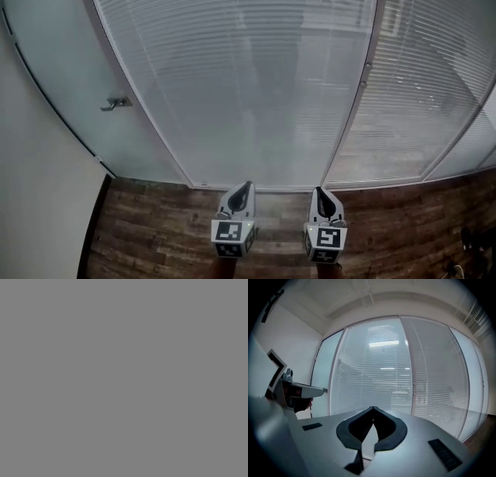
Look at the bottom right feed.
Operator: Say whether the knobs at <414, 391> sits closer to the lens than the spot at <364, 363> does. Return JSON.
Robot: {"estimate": true}
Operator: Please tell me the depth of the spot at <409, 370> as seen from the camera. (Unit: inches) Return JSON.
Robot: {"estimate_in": 19.5}
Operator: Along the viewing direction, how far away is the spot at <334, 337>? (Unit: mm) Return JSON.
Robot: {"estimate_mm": 956}
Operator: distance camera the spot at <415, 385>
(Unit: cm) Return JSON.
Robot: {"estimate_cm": 45.3}
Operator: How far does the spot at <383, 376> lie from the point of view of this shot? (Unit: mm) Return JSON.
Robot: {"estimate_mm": 554}
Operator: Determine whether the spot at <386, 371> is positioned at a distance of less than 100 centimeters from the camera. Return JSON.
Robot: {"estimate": true}
